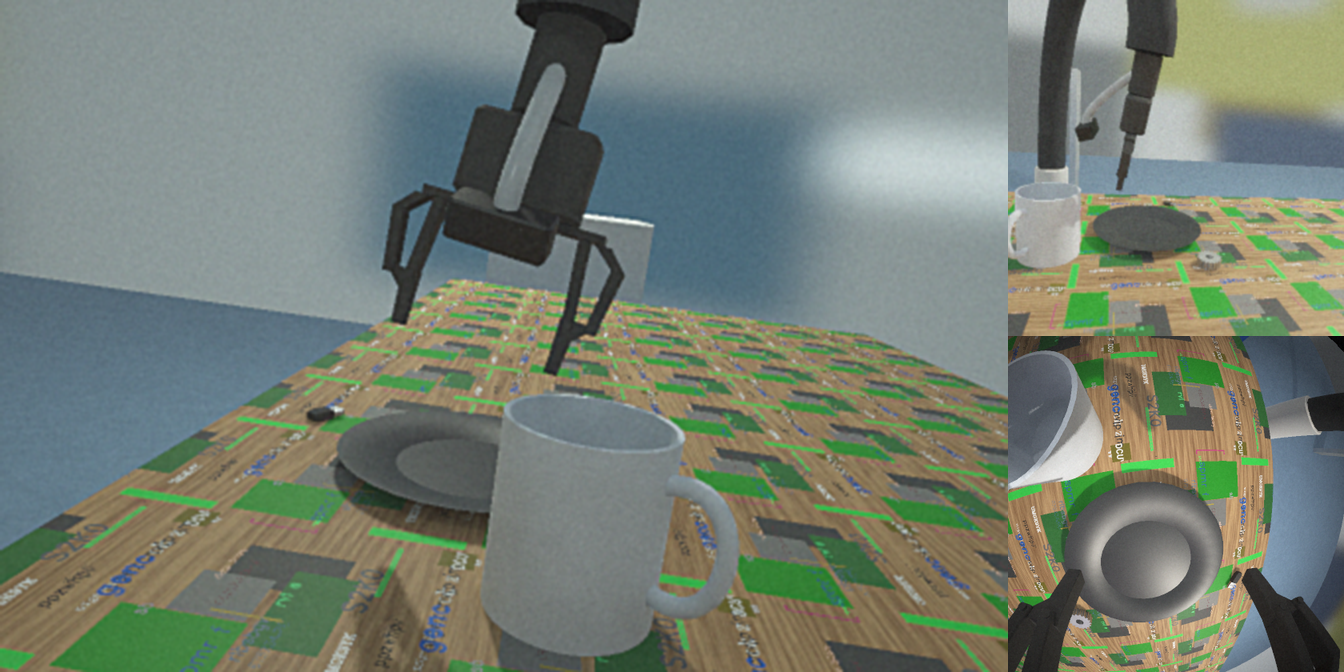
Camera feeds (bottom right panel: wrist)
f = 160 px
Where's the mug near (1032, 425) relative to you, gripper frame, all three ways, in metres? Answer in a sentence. For the jaws to reach the mug near (1032, 425), they need to travel 0.136 m left, 0.110 m up and 0.086 m forward.
